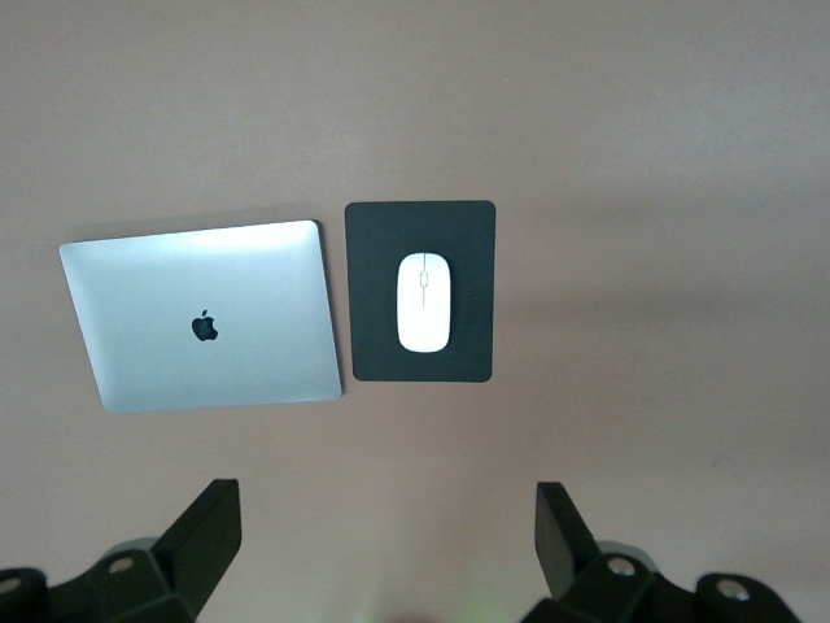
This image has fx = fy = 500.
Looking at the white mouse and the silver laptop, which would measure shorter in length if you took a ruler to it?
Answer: white mouse
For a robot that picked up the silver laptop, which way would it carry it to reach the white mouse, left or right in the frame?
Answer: right
